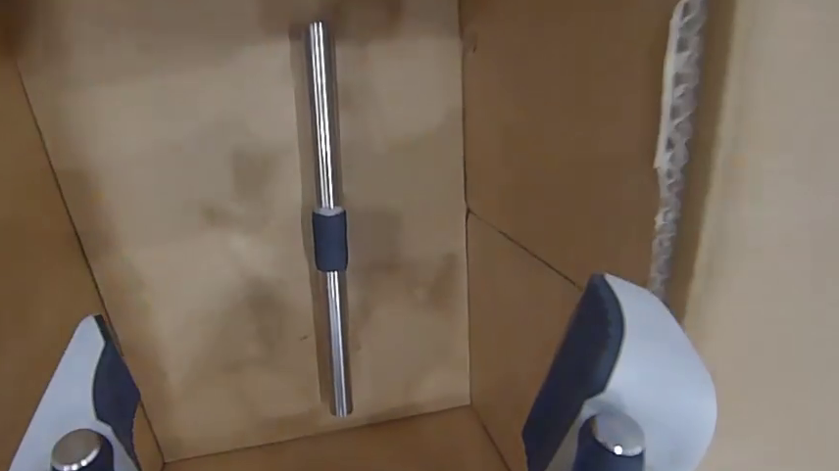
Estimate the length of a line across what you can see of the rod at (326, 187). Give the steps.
True span ≈ 23.2 cm
Edge pixels: (314, 22), (343, 416)
Span in the image = √((343 − 314)² + (416 − 22)²) = 395 px
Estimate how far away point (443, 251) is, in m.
0.289
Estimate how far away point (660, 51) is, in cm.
11.8
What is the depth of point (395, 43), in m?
0.239
